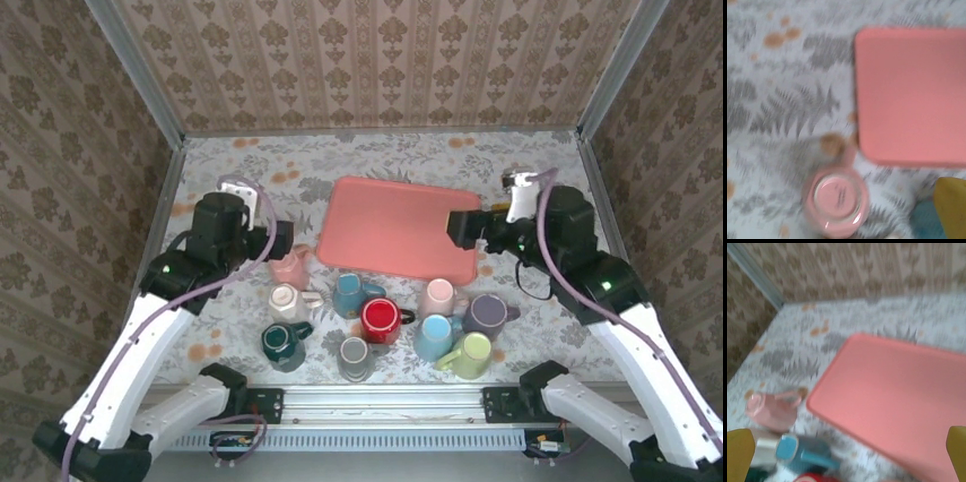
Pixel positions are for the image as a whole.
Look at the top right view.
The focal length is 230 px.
**Looking at this frame, how far are the fingertips from the pink tray at (931, 93)? Tell me briefly.**
Estimated at 36.1 cm.

**For alignment with the pink mug at (836, 198), is a left correction of the hand required? Yes or no?**
No.

**how far do the fingers have to go forward to get to the pink mug at (836, 198)
Tell me briefly.**
Still 9.2 cm.

**Gripper-frame vertical error to the pink mug at (836, 198)? Tell me briefly.**
Should be 10.8 cm down.

